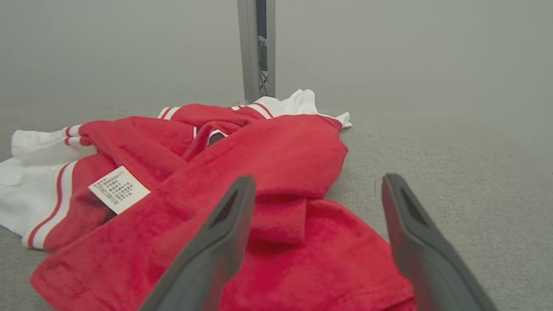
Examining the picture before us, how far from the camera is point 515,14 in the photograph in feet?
1.845

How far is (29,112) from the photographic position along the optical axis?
1.287 feet

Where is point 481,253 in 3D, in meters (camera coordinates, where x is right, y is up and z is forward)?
(0.146, -0.071, 0.208)

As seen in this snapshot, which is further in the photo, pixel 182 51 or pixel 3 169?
pixel 182 51

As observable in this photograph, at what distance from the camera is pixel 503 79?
0.630 m

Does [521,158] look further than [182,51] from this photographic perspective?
No

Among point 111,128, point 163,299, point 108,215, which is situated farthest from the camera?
point 111,128

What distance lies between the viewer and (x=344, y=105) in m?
0.696

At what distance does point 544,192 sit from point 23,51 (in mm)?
903

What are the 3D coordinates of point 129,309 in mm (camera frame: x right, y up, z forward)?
(-73, -77, 166)

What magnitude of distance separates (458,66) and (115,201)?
67.7cm

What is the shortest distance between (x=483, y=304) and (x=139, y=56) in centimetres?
72.9

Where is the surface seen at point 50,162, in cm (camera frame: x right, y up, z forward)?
(-18.0, -0.5, 27.2)

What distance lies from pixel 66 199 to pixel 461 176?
32.7 centimetres

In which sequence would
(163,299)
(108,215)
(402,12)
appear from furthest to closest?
(402,12) > (108,215) > (163,299)

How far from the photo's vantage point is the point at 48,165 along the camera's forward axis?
0.273 m

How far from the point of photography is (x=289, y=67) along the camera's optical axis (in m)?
0.667

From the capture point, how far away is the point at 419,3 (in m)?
0.576

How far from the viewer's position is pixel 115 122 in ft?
0.866

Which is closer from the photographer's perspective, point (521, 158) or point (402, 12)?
point (521, 158)

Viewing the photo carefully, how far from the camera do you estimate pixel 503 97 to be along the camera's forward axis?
64.9 cm

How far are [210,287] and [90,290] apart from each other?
0.134 m

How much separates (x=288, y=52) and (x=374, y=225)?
0.502 metres
